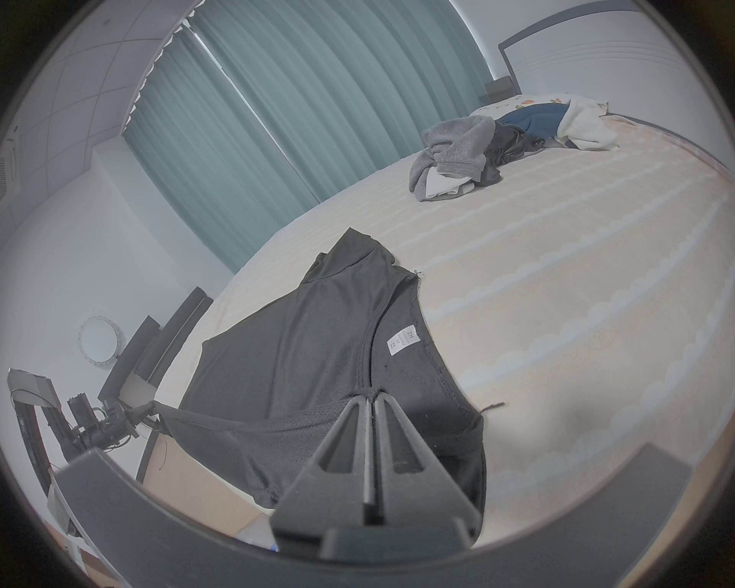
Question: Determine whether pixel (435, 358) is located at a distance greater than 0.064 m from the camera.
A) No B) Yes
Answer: B

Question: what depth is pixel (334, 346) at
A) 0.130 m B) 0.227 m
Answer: B

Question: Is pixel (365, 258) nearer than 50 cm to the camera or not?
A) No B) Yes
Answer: B

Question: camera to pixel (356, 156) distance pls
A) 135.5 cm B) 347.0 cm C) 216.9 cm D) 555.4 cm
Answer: A

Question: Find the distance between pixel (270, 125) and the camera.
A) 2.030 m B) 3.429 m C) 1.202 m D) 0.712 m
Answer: C

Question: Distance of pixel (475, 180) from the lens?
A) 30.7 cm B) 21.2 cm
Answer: A

